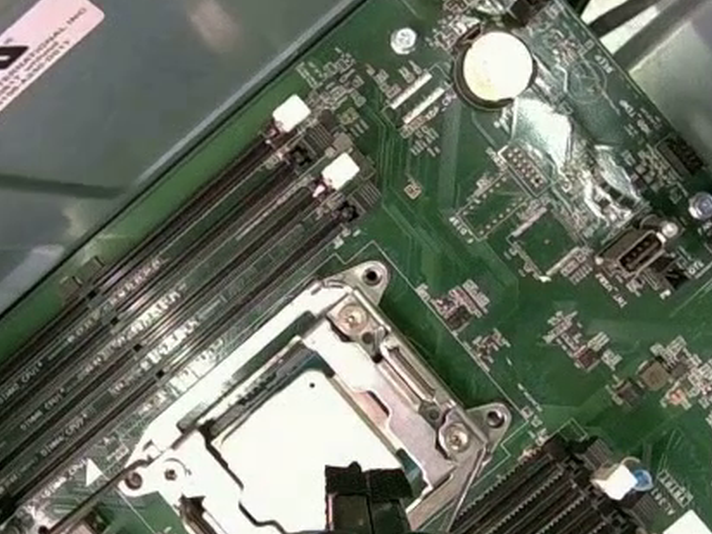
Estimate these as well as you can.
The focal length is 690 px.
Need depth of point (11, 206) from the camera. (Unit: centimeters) 14
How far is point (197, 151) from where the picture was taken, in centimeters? 20
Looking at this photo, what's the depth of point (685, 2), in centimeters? 22
